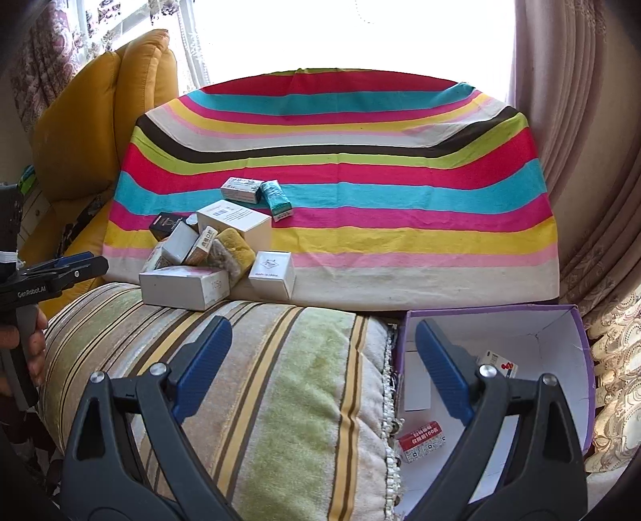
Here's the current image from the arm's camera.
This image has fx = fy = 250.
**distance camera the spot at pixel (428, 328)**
9.8cm.

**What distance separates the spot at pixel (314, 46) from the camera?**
52.8cm.

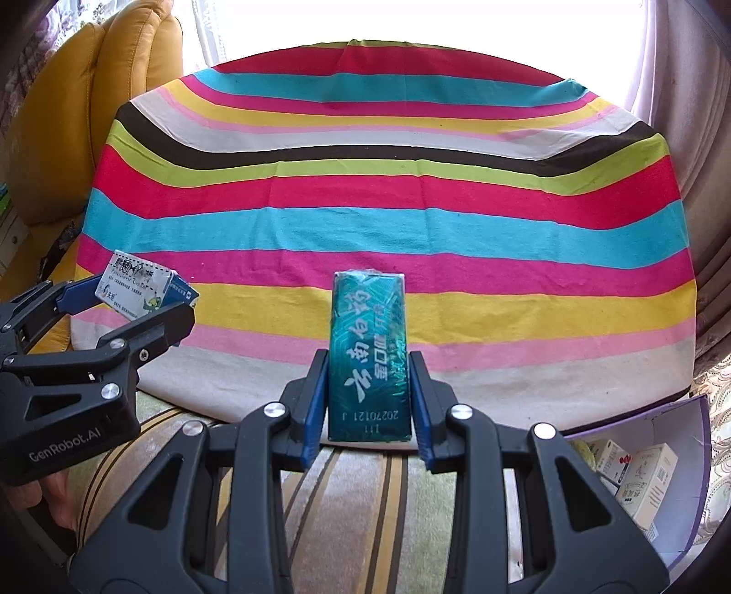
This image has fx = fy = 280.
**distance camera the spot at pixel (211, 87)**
40.5cm.

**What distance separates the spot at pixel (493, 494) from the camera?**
4.4cm.

